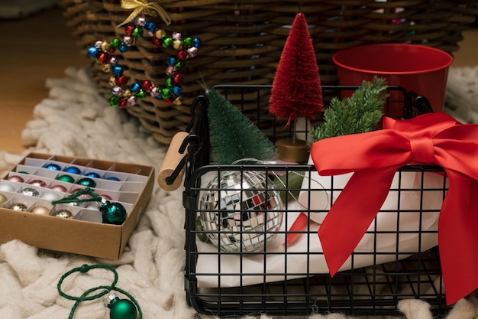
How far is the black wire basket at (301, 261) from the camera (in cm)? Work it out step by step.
Edges: (182, 199), (443, 199)
Physical size ≈ 26.9 cm
Apparent size = 443 - 182 = 261 px
Focal length ≈ 640 px
Distance from the camera = focal length * physical size / apparent size = 640 * 26.9 / 261 = 66.0 cm
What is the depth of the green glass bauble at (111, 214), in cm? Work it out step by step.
Edges: (99, 210), (126, 211)
Physical size ≈ 3.2 cm
Apparent size = sqrt((126 - 99)^2 + (211 - 210)^2) = 27 px
Distance from the camera = focal length * physical size / apparent size = 640 * 3.2 / 27 = 75.9 cm
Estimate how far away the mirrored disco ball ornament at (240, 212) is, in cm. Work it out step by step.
Edges: (198, 211), (283, 212)
Physical size ≈ 8.8 cm
Apparent size = sqrt((283 - 198)^2 + (212 - 211)^2) = 85 px
Distance from the camera = focal length * physical size / apparent size = 640 * 8.8 / 85 = 66.3 cm
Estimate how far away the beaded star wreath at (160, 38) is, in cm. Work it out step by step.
Edges: (87, 53), (197, 53)
Physical size ≈ 15.2 cm
Apparent size = 197 - 87 = 110 px
Distance from the camera = focal length * physical size / apparent size = 640 * 15.2 / 110 = 88.4 cm
